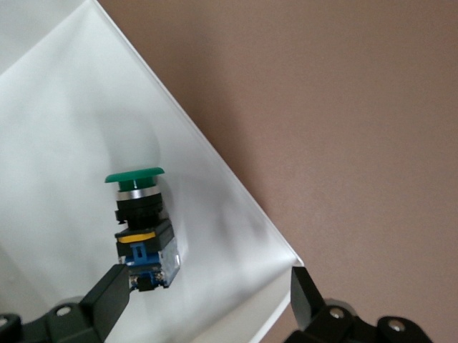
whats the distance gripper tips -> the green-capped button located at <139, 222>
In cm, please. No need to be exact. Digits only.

6

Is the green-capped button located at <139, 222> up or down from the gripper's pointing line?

up

